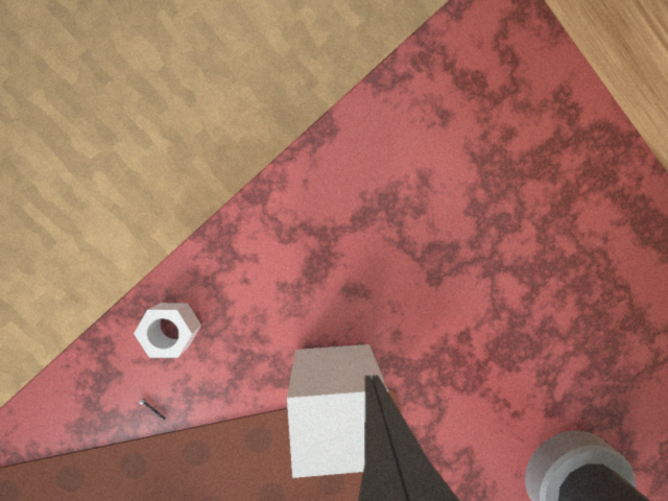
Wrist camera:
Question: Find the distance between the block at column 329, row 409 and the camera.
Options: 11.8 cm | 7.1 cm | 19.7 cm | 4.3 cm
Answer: 19.7 cm

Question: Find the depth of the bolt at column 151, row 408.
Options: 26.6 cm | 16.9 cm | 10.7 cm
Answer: 26.6 cm

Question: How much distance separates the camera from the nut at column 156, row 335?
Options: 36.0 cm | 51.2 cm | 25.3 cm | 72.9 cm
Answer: 25.3 cm

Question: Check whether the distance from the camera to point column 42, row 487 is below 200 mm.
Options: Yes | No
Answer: No

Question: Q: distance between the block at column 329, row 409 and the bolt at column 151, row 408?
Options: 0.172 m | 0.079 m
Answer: 0.172 m

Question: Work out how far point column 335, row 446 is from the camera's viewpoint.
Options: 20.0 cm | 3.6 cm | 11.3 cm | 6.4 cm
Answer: 20.0 cm

